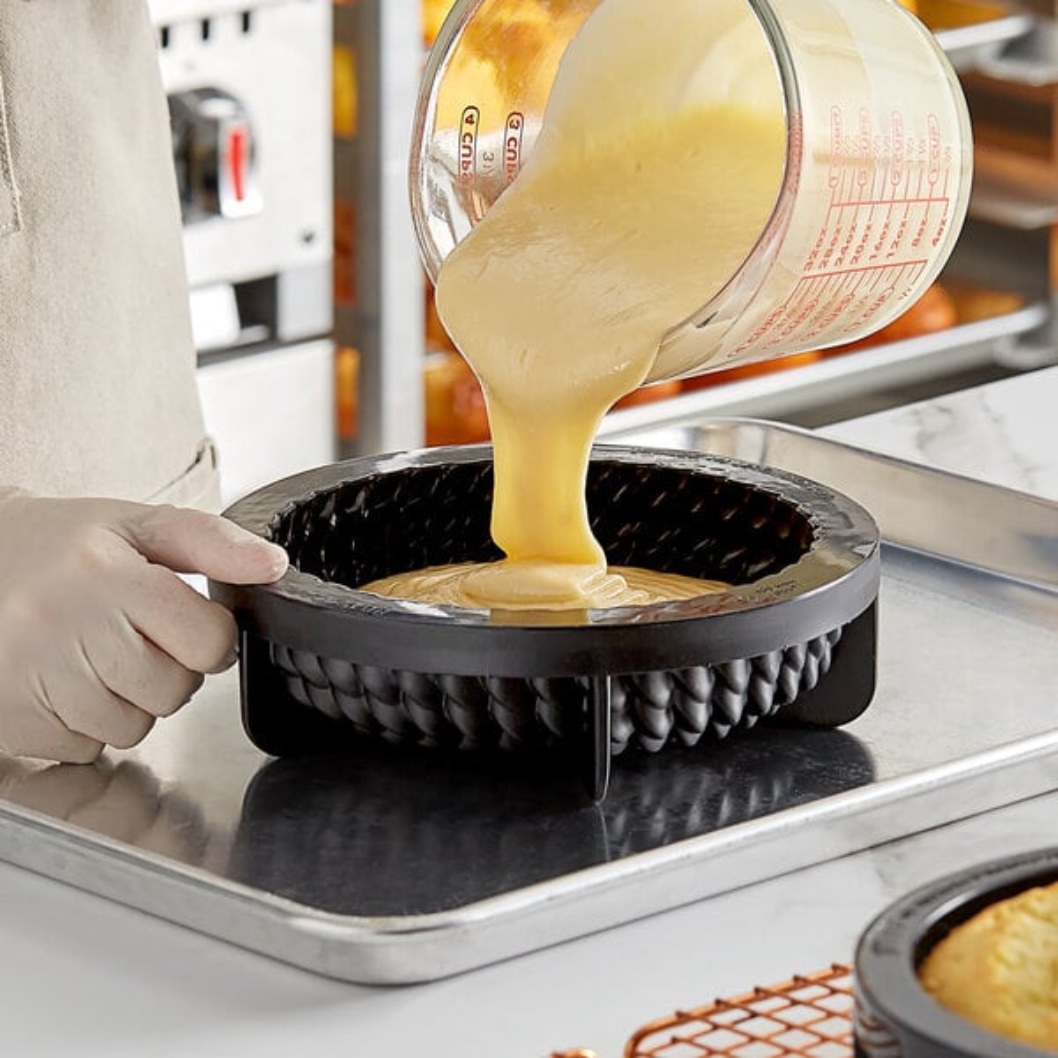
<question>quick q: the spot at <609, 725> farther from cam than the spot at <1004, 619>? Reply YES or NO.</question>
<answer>NO</answer>
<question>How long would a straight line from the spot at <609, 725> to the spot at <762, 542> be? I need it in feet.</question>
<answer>Close to 0.6 feet.</answer>
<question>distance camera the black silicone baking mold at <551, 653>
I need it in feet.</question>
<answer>Estimated at 4.4 feet.</answer>
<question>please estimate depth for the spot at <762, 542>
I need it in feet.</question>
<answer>It's about 5.0 feet away.</answer>
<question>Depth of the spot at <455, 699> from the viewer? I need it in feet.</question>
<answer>Depth: 4.5 feet.</answer>
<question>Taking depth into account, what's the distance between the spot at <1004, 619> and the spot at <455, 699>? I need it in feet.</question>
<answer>~1.0 feet</answer>
